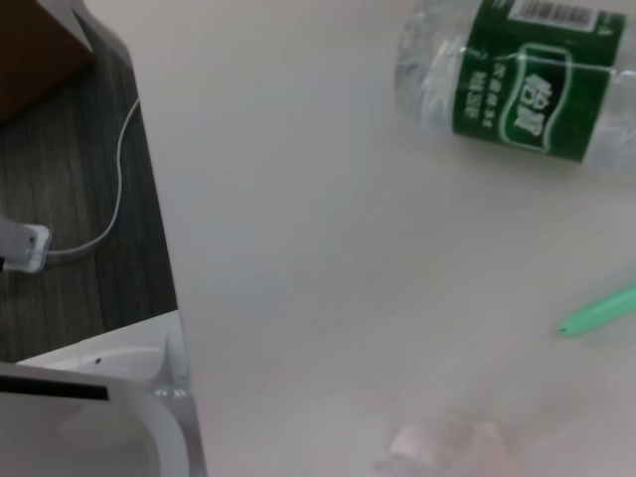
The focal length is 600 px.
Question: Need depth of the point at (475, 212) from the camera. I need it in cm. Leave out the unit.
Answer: 27.2

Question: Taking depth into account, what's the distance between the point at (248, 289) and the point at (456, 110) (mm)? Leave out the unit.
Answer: 125

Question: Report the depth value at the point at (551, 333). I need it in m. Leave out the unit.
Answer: 0.250

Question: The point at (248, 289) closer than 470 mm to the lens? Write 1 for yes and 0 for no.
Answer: 1

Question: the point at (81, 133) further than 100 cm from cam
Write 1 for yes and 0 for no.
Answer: 1

